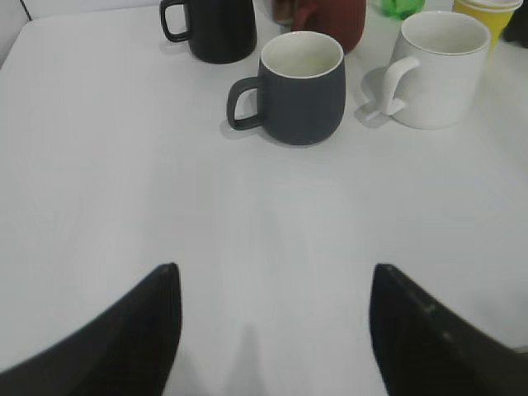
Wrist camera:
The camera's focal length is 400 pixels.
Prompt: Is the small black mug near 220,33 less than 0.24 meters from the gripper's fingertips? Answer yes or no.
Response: No.

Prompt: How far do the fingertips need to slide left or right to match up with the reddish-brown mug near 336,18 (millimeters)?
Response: Right by 78 millimeters.

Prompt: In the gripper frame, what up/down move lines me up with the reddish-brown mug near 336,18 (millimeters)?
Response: Up by 85 millimeters.

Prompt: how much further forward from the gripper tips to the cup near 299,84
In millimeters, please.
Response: 261 millimeters.

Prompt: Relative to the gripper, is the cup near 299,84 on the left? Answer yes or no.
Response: No.

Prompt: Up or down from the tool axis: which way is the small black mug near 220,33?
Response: Up.

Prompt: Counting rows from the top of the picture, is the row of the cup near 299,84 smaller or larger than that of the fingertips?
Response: Smaller.

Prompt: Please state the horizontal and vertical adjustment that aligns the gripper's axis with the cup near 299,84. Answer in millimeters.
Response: Right by 27 millimeters, up by 30 millimeters.

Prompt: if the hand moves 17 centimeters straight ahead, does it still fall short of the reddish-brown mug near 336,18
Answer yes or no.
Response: Yes.

